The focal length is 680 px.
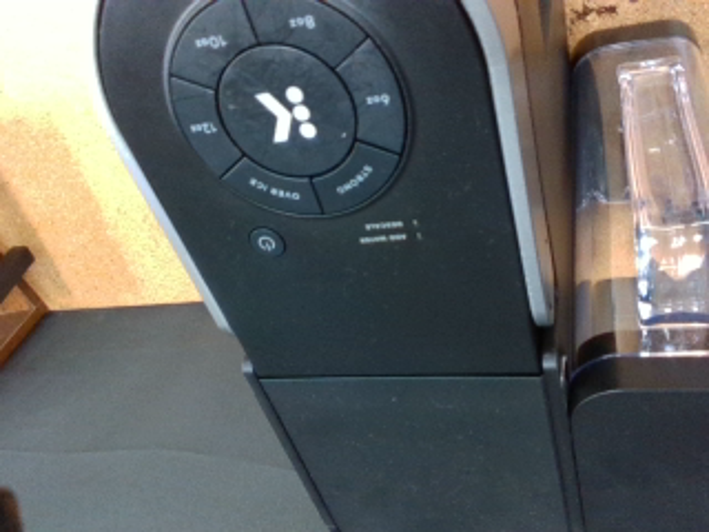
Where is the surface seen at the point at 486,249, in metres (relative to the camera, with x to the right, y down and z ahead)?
(0.036, -0.005, 0.201)

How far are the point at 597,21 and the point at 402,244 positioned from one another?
31.7 centimetres

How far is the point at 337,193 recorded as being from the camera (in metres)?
0.198

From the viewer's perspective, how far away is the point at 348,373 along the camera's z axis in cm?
25.4

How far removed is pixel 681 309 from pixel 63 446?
0.537 meters

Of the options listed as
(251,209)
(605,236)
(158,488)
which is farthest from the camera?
(158,488)

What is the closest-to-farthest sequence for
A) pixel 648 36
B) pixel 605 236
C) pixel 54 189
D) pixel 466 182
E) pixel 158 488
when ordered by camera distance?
pixel 466 182, pixel 605 236, pixel 648 36, pixel 158 488, pixel 54 189

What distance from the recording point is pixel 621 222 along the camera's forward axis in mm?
299

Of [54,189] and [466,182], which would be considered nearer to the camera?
[466,182]

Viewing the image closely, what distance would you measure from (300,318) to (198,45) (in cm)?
10.0

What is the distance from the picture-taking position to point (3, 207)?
0.697 meters

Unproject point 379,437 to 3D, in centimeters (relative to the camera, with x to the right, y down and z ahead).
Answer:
(0.6, 7.0, 27.6)

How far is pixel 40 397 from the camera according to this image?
0.663 metres

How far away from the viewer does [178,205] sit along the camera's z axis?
0.712 ft

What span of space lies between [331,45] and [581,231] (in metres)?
0.177

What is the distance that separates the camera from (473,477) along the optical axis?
0.913 feet

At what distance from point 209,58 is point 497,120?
7.7cm

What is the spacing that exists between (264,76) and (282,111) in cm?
1.1

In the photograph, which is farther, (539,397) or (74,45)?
(74,45)

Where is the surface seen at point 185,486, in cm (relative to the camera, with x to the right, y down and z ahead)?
(-13.8, 16.9, 52.0)

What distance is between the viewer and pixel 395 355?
0.241 metres

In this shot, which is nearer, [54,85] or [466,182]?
[466,182]

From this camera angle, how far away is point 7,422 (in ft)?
2.127
